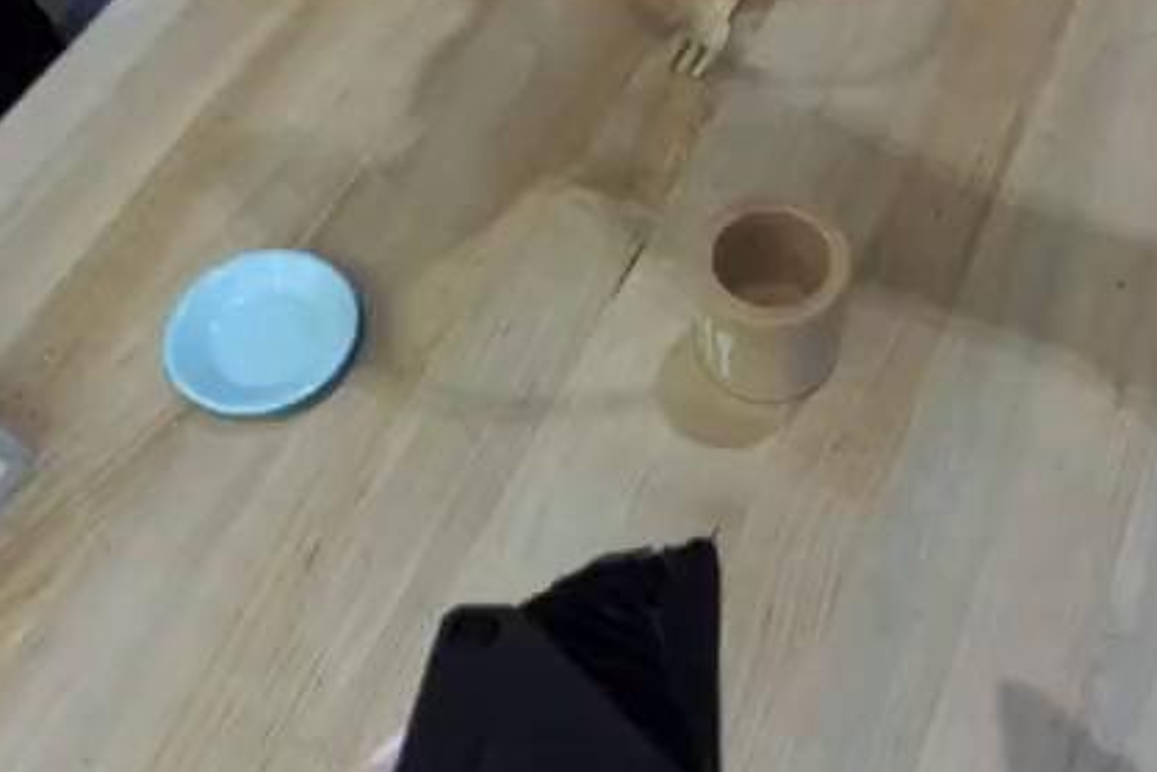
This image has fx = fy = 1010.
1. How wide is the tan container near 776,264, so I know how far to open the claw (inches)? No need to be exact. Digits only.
2
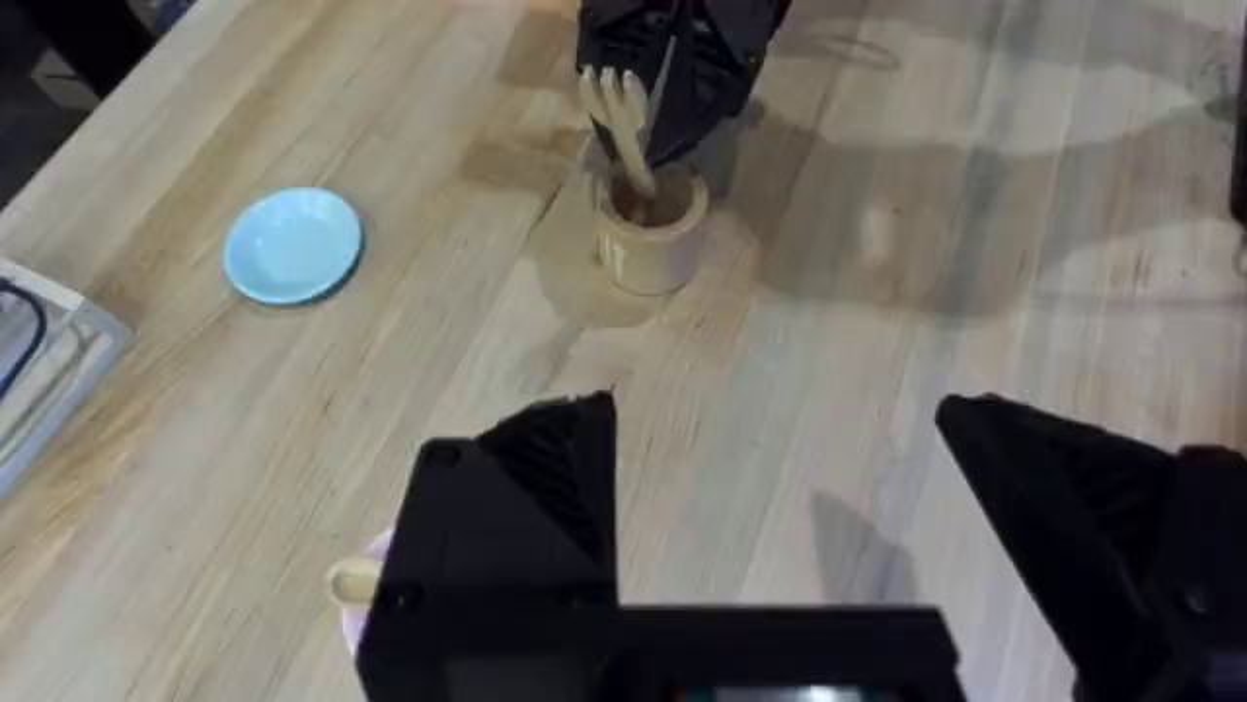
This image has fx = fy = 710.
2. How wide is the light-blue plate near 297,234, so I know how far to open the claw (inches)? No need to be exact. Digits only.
3
